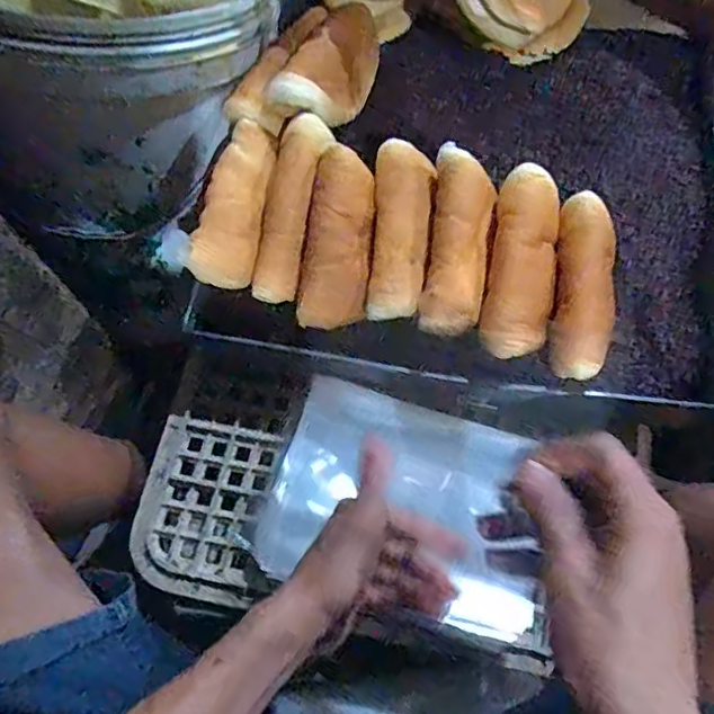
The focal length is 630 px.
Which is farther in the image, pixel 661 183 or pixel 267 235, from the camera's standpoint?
pixel 661 183

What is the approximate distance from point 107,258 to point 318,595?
40.4cm

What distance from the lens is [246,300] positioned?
0.544 m

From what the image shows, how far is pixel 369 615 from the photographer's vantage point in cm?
42.2

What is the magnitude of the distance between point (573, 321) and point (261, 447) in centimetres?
28.2

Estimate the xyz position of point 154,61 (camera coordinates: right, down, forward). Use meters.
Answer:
(-0.157, -0.230, 0.491)

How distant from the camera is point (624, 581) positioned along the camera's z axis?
27.0cm

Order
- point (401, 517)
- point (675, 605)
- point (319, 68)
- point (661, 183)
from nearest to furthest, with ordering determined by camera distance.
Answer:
point (675, 605) → point (401, 517) → point (319, 68) → point (661, 183)

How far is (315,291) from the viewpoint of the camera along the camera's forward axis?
50.1cm

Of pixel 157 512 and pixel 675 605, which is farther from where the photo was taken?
pixel 157 512

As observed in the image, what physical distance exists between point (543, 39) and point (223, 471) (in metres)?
0.507

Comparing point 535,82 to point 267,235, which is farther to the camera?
point 535,82

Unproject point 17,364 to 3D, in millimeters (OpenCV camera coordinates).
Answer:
(-279, 6, 520)

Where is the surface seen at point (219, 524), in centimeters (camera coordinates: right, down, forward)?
(-11.6, 14.1, 53.3)

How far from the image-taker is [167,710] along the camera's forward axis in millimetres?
314

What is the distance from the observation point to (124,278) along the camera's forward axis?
63.9 cm

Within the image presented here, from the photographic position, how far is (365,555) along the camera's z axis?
0.372 m

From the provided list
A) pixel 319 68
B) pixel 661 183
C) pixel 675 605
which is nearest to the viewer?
pixel 675 605

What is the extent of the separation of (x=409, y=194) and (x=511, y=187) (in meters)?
0.081

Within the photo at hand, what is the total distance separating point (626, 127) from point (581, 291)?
23.1cm

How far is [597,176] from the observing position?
2.042 ft

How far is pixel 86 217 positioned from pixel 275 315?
7.46 inches

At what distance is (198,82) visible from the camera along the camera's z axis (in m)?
0.530
